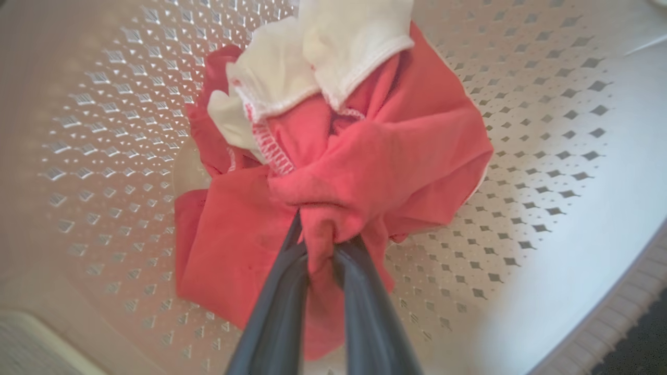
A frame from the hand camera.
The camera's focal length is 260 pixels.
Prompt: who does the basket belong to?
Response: can't tell from the photo

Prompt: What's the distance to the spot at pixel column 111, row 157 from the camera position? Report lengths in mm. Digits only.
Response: 147

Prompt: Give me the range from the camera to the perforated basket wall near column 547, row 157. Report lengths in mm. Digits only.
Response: 156

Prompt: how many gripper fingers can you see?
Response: there are two gripper fingers.

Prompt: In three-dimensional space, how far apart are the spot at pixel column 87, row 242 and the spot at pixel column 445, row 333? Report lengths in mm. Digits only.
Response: 206

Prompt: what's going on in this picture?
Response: a dark gripper is holding a crumpled red and cream piece of fabric inside a pale plastic basket full of small holes.

